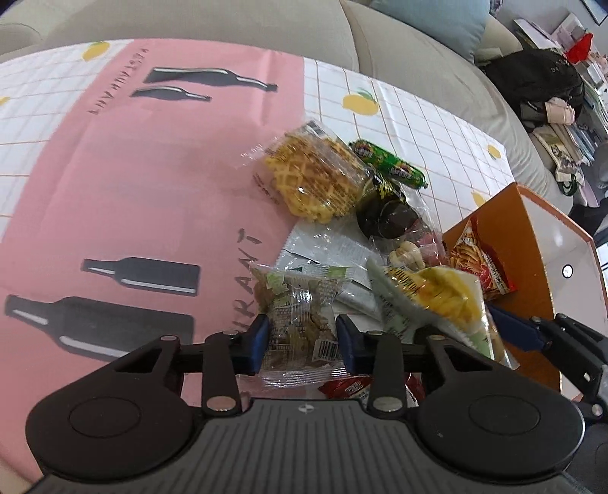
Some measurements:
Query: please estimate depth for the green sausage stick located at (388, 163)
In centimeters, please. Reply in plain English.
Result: Measured from the camera, the green sausage stick located at (388, 163) is 27.0 cm away.
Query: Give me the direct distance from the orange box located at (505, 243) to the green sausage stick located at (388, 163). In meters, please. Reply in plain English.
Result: As the crow flies, the orange box located at (505, 243) to the green sausage stick located at (388, 163) is 0.141 m.
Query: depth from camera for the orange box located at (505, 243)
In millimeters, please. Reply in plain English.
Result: From the viewpoint of this photo, the orange box located at (505, 243) is 211 mm away.
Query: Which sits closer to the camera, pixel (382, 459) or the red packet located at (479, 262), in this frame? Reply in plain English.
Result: Measured from the camera, the closer of pixel (382, 459) and the red packet located at (479, 262) is pixel (382, 459).
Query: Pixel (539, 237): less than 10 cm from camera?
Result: no
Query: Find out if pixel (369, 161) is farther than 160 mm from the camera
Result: yes
